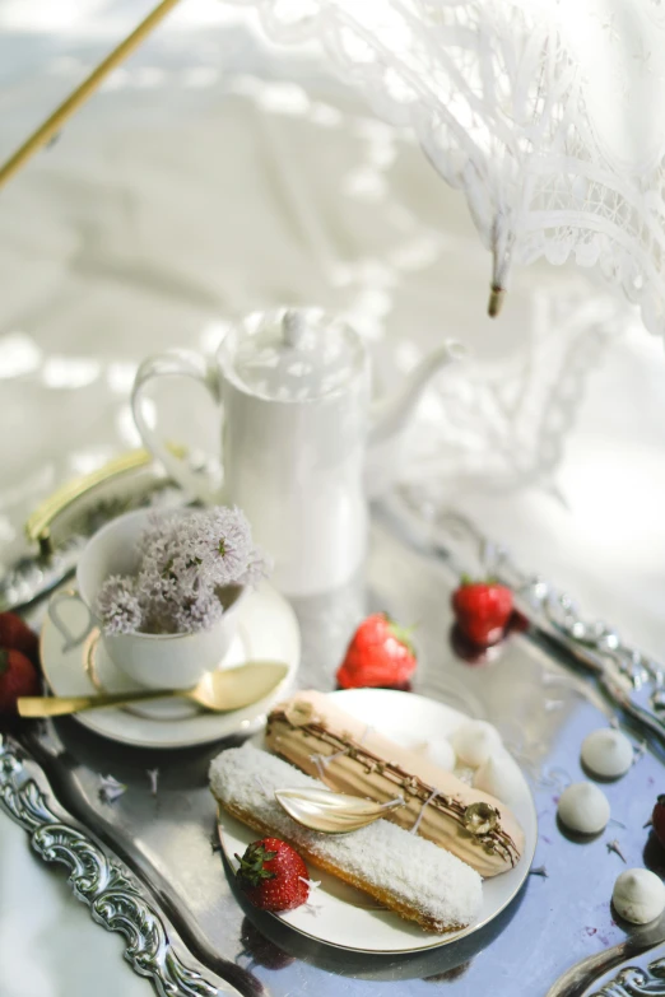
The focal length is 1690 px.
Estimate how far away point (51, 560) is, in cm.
104.7
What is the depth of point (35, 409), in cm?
124.3
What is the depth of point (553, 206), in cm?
88.8
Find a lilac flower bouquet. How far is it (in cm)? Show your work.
Position in the image: (182, 573)
Edge pixels: (103, 624), (250, 530)
Apparent size = √((250 − 103)² + (624 − 530)²) = 174 px
Physical size ≈ 8.9 cm
Depth = focal length × physical size ÷ apparent size = 1690 × 8.9 ÷ 174 = 86.4 cm
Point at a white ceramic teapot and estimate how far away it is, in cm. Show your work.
Position in the image: (292, 436)
Edge pixels: (264, 313), (330, 588)
Apparent size = √((330 − 264)² + (588 − 313)²) = 283 px
Physical size ≈ 16.0 cm
Depth = focal length × physical size ÷ apparent size = 1690 × 16.0 ÷ 283 = 95.5 cm
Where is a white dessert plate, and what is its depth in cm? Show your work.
Position in the image: (354, 905)
Edge pixels: (354, 949), (431, 699)
Apparent size = √((431 − 354)² + (949 − 699)²) = 262 px
Physical size ≈ 13.0 cm
Depth = focal length × physical size ÷ apparent size = 1690 × 13.0 ÷ 262 = 83.9 cm
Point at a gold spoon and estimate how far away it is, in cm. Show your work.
Position in the image: (201, 694)
Edge pixels: (18, 709), (286, 674)
Apparent size = √((286 − 18)² + (709 − 674)²) = 270 px
Physical size ≈ 14.9 cm
Depth = focal length × physical size ÷ apparent size = 1690 × 14.9 ÷ 270 = 93.3 cm
